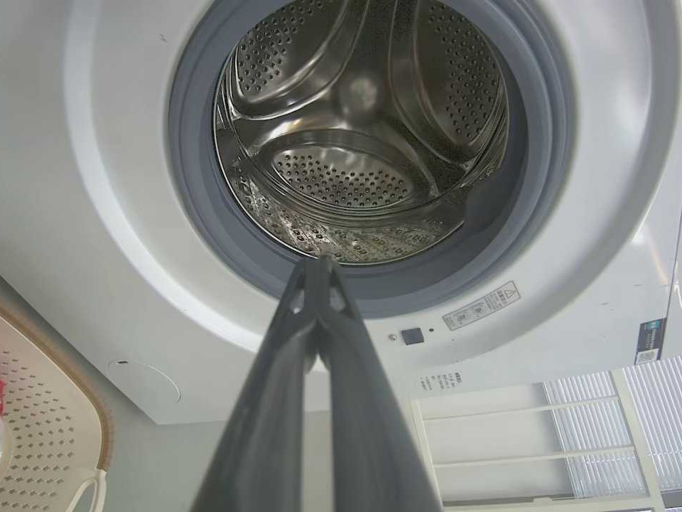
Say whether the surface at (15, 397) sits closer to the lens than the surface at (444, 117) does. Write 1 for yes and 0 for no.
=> 1
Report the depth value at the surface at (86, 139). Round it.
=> about 30 cm
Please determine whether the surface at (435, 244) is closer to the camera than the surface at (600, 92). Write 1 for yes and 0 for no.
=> 0
